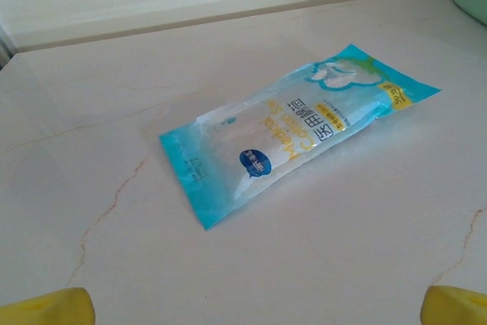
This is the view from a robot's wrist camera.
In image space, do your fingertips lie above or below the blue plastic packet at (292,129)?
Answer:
In the camera image, the fingertips are below the blue plastic packet at (292,129).
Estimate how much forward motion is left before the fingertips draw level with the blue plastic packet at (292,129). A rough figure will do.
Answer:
5 inches in the pointing direction.
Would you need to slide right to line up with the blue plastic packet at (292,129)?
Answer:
yep
